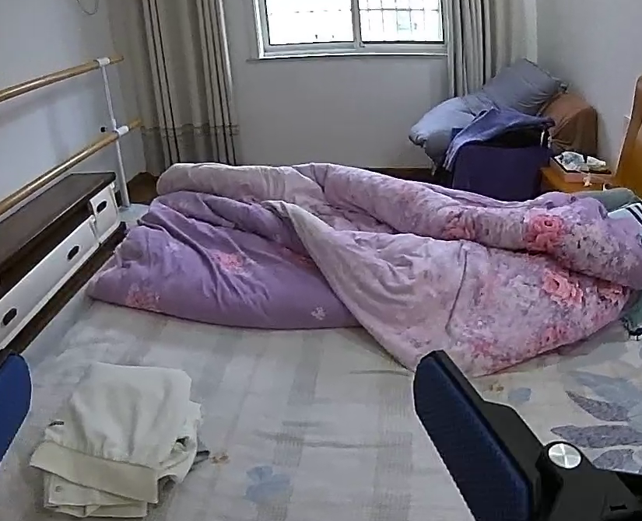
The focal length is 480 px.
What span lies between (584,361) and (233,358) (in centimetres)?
90.9

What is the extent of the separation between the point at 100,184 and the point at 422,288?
210.5cm

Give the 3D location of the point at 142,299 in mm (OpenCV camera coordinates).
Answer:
(-500, 117, 1287)

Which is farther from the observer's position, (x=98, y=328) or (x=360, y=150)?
(x=360, y=150)

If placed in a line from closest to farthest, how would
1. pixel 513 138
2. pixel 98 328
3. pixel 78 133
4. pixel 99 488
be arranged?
pixel 99 488 < pixel 98 328 < pixel 513 138 < pixel 78 133

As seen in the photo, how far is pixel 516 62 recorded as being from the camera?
2.889m

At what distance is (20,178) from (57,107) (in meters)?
0.591

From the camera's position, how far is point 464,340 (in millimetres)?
1111

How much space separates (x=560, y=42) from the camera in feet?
8.640

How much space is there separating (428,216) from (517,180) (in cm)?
118.1

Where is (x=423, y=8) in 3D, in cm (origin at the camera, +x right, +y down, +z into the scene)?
(83.0, -179.9, 310.9)

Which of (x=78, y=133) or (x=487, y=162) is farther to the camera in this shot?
(x=78, y=133)

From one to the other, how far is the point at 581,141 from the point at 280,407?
7.366 ft

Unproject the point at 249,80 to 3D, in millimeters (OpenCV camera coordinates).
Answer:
(-501, -1332, 3340)

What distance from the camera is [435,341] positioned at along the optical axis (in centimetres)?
114.6

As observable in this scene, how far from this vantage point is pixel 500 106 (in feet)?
8.398

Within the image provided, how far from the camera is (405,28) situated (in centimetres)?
319.9

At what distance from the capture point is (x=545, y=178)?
225.4cm

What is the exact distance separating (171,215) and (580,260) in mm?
1309

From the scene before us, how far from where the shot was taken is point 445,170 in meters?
2.636

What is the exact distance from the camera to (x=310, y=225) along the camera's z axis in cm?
138.2

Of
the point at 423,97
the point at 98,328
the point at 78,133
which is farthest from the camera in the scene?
the point at 423,97

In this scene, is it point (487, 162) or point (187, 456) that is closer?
point (187, 456)
